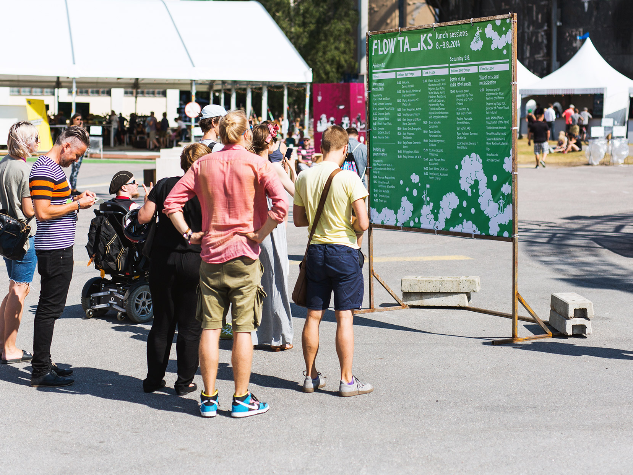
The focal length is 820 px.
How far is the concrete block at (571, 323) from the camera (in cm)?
706.2
